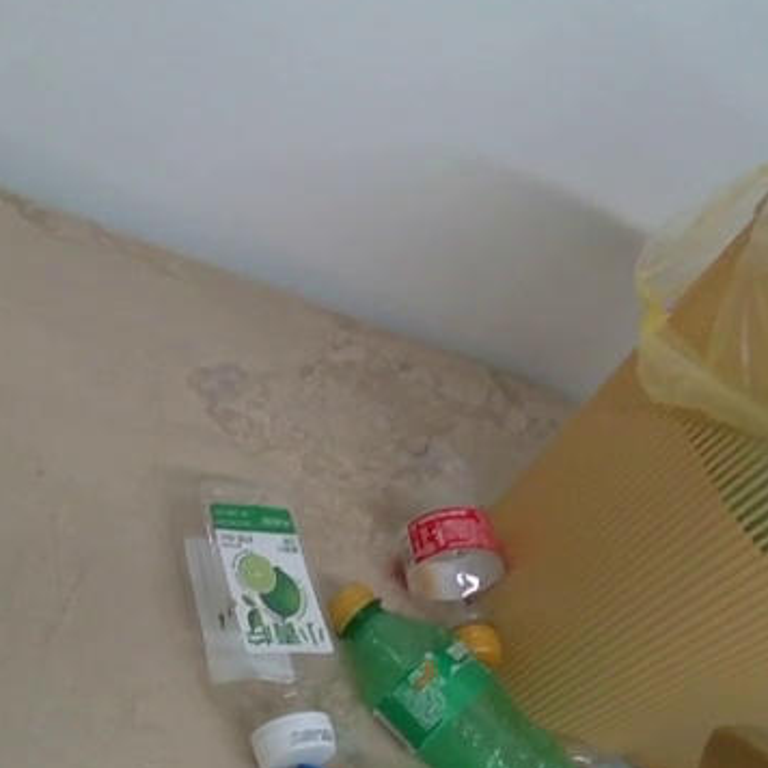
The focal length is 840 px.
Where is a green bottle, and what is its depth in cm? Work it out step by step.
Location: (421, 680)
Opposite edges: (406, 743), (483, 667)
Apparent span = sqrt((483 - 406)**2 + (743 - 667)**2) = 108 px
Real span ~ 5.8 cm
Depth = focal length * real span / apparent span = 840 * 5.8 / 108 = 45.1 cm
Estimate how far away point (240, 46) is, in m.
0.589
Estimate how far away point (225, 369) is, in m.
0.614
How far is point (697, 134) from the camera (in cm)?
65.5
